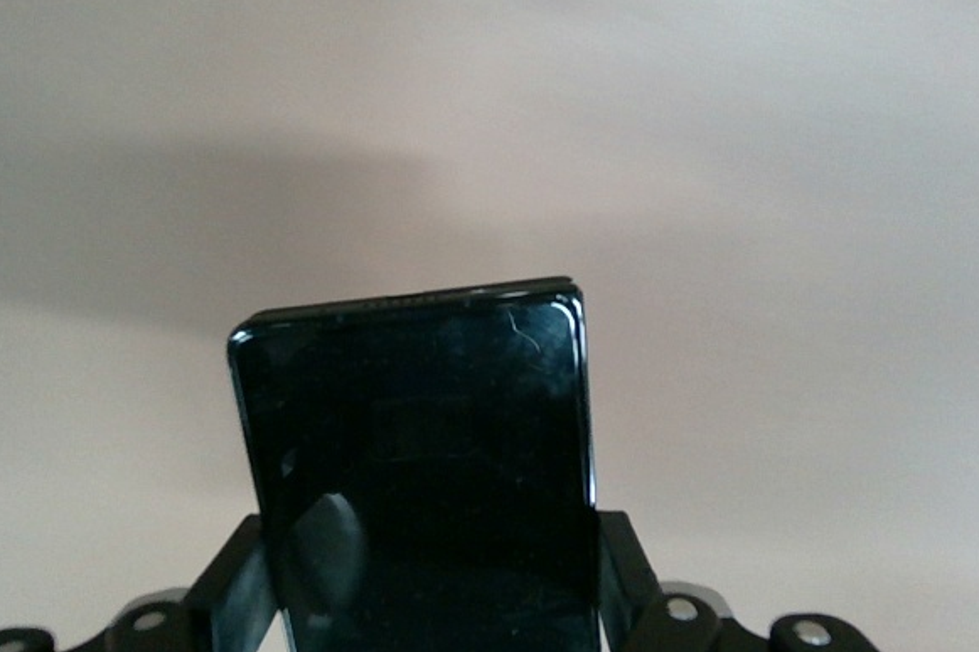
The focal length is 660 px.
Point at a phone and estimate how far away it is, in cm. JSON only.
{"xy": [417, 427], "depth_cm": 13.6}
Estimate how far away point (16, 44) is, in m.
0.20
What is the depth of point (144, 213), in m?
0.23
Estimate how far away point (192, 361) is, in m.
0.26
